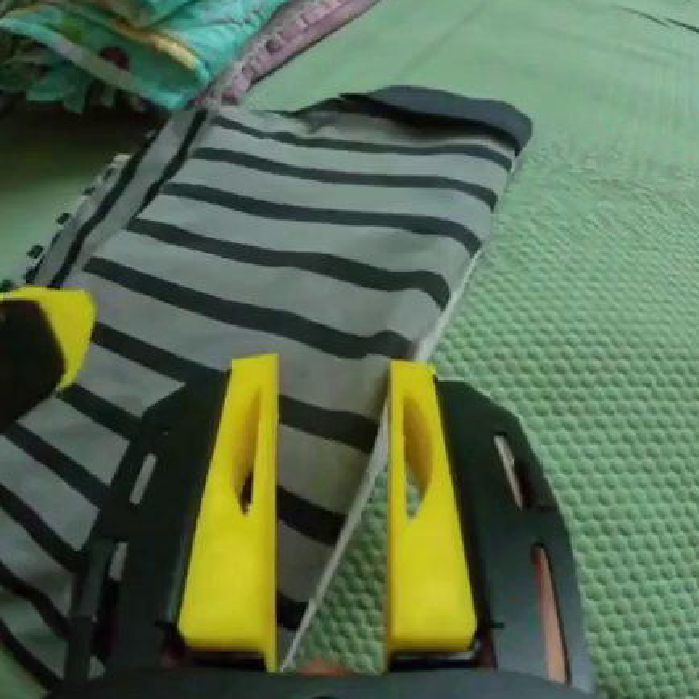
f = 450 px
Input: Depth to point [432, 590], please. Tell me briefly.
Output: Around 6.4 cm.
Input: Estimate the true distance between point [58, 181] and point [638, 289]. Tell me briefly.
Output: That's roughly 47.2 cm.
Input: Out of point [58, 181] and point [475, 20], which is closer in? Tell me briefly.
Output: point [58, 181]
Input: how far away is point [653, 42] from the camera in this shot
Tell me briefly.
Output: Depth: 36.8 cm.
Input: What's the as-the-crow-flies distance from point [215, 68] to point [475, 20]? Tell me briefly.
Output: They're about 29.9 cm apart.
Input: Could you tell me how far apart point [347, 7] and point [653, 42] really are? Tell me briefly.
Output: approx 34.9 cm
